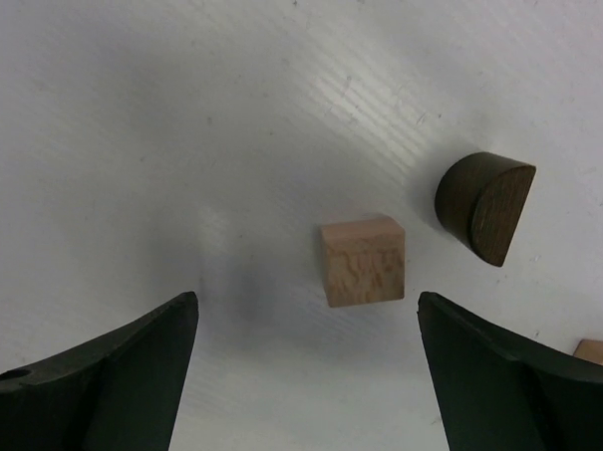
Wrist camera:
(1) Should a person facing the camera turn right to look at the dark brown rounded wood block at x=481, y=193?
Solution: No
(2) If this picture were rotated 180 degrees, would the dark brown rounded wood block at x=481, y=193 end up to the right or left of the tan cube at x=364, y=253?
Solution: Left
